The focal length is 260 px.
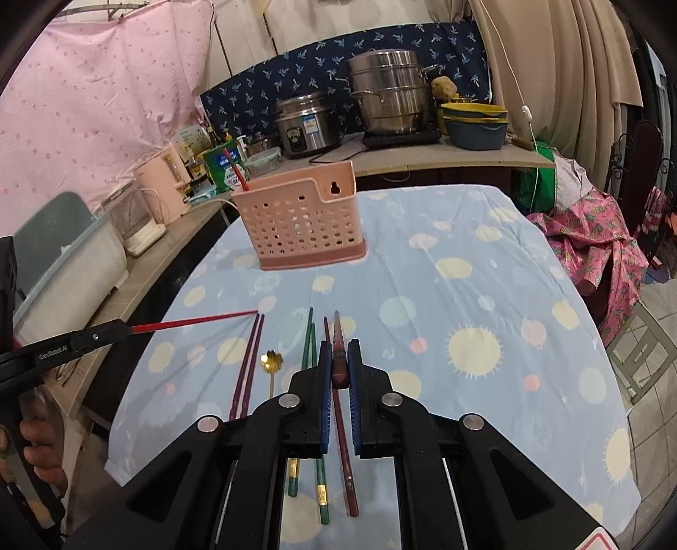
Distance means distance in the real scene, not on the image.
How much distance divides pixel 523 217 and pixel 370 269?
1.135 ft

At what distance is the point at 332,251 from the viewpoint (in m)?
0.414

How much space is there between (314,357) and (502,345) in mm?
215

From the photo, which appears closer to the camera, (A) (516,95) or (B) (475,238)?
(B) (475,238)

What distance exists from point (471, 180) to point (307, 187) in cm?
65.9

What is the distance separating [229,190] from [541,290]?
91.7 cm

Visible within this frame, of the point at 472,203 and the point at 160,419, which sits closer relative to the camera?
the point at 160,419

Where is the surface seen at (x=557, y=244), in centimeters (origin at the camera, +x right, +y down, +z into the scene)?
(71.9, -13.2, 64.3)

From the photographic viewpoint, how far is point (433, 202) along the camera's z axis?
1.679 ft

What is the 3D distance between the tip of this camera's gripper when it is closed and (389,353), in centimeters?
16.3

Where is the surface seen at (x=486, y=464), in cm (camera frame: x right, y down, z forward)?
(3.4, 4.1, 4.3)

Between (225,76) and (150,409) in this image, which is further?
(225,76)

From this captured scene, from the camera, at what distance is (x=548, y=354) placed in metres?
0.217

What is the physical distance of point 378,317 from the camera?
1.042 feet

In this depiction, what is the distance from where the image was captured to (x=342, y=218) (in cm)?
37.8

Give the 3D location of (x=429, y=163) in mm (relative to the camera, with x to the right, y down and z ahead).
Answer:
(247, -338, 646)

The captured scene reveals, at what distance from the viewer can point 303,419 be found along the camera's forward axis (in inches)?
2.71

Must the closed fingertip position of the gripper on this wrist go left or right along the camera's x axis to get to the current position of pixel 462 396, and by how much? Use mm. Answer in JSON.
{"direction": "right", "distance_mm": 118}

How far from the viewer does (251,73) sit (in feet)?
3.035

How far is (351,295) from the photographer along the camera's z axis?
1.170 feet

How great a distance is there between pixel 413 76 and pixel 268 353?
90.9 cm

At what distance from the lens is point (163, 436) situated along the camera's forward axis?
0.237m

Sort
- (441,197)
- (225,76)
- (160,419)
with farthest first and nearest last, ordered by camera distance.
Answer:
(225,76) > (441,197) > (160,419)

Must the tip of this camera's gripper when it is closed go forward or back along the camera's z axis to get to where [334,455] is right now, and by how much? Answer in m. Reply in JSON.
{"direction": "forward", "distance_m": 0.077}

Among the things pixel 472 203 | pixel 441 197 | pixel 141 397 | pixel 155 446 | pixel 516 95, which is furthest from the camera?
pixel 516 95

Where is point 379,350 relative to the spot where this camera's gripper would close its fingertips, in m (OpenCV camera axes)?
(0.042, 0.037, 0.154)

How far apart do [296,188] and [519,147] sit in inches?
33.46
